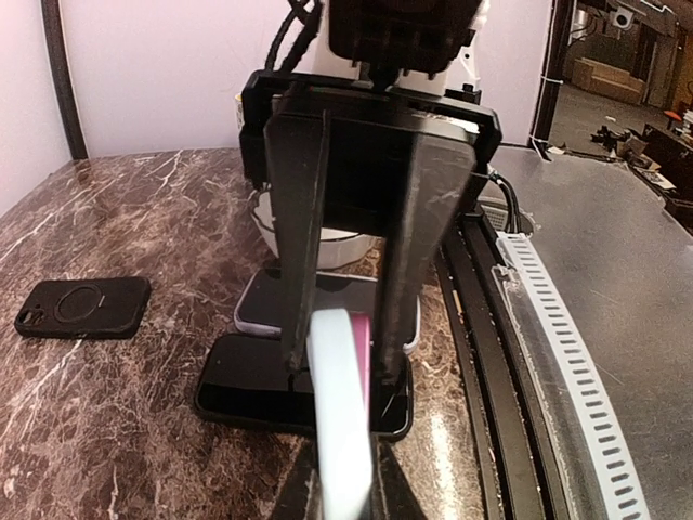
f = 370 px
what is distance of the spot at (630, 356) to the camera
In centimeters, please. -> ~26.2 centimetres.
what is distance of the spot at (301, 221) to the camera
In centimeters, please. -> ~11.1 centimetres.
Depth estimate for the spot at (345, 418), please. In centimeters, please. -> ~8.0 centimetres.
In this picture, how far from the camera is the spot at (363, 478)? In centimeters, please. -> ~7.1 centimetres.
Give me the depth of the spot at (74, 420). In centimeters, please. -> ~21.7 centimetres.
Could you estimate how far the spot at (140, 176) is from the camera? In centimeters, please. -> ~55.4 centimetres.
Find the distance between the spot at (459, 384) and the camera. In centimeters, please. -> ~25.9 centimetres.
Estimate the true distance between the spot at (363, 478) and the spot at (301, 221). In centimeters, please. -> ~7.3 centimetres.
